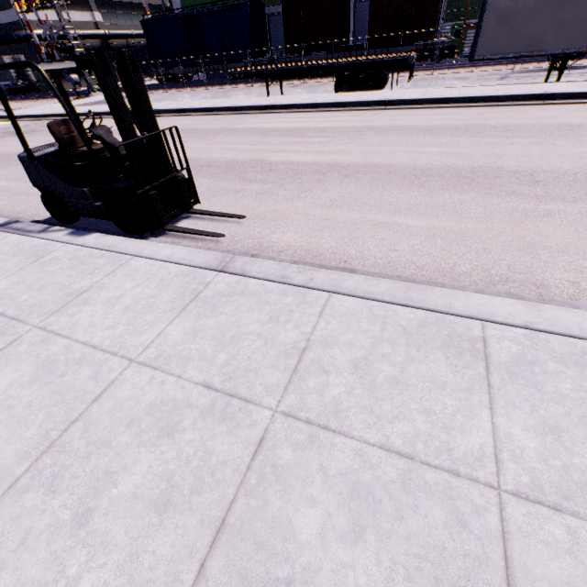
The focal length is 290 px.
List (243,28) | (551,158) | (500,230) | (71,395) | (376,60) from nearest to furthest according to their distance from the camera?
(71,395) < (500,230) < (551,158) < (376,60) < (243,28)

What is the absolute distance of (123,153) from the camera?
432 cm

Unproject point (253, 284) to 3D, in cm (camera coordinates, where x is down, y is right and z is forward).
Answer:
(-9, -40, 297)

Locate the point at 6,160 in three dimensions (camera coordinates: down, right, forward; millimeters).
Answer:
(-4445, -9613, 9844)

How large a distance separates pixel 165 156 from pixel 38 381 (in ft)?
11.1

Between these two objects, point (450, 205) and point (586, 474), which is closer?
point (586, 474)

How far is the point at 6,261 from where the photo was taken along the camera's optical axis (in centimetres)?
379

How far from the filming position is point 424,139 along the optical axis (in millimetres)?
7523

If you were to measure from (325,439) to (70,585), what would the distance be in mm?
1354

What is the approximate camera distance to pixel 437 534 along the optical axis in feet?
4.49

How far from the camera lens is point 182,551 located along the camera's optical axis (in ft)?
4.58

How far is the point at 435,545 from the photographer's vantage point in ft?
4.39

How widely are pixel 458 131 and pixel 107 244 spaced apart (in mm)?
8753

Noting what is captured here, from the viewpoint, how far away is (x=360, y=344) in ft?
7.43

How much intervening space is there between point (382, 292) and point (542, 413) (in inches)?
53.5

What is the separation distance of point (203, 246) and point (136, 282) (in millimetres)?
1127

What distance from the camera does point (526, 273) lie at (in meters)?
3.15

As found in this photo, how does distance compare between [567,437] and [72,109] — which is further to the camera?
[72,109]

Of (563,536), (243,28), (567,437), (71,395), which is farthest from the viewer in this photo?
(243,28)

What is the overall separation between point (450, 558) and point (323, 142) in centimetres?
872

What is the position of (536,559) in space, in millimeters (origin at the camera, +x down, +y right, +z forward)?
(1158, 1054, 1275)

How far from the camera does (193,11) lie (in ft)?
79.8

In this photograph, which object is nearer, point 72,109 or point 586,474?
point 586,474
